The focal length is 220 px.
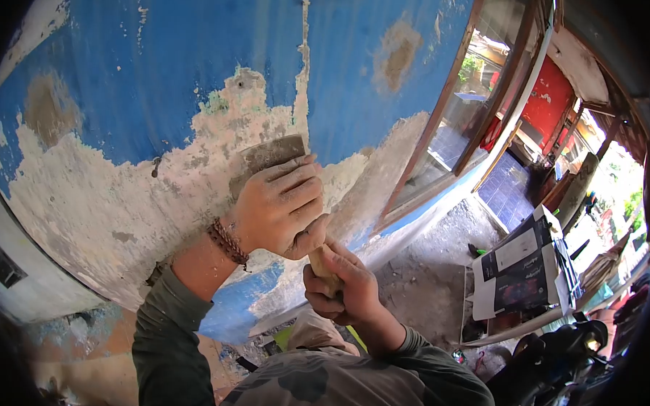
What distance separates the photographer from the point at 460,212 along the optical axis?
197.8 cm

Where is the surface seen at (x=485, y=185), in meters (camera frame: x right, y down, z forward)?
(2.086, -0.198, 2.345)

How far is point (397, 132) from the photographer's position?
0.36 m

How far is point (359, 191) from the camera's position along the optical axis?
1.454ft

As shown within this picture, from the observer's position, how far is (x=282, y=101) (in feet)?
0.66

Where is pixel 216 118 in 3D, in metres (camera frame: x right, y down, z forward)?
(-0.097, -0.075, 0.173)

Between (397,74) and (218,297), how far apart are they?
1.805ft

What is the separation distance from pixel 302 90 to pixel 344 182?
203mm

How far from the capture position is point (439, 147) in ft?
9.29

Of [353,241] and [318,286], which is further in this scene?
[353,241]

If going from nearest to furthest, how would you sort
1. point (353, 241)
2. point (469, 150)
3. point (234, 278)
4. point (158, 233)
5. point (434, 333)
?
point (158, 233), point (234, 278), point (353, 241), point (469, 150), point (434, 333)

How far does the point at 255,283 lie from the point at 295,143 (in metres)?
0.38

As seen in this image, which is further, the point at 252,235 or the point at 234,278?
the point at 234,278

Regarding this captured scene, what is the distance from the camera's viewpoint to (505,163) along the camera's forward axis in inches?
113.40

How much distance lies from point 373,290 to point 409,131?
29.5 cm

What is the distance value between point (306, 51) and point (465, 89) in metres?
5.52

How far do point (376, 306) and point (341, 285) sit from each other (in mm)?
50

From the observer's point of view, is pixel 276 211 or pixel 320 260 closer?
pixel 276 211

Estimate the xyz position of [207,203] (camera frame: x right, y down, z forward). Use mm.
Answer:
(-138, 2, 237)

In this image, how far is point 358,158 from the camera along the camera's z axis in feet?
1.17

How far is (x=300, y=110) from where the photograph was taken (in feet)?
0.73

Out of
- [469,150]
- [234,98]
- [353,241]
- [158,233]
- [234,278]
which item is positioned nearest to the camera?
[234,98]

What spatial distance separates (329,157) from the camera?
0.31 metres
